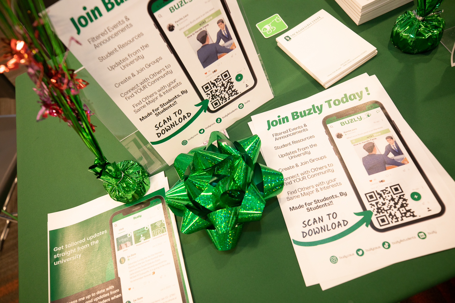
**In the real world, how wide is the green mylar ribbon @ (222, 188)?**
about 163 mm

**What is the depth value of the green mylar ribbon @ (222, 188)?**
about 421 mm

**Looking at the stack of white booklets @ (325, 47), how wide is it?**
about 121 mm

**how far away is the stack of white booklets @ (325, 47) from the camera in this shot**
about 588 mm

**Set the gripper width for the black qr code square @ (389, 205): how wide is it?**
about 64 mm

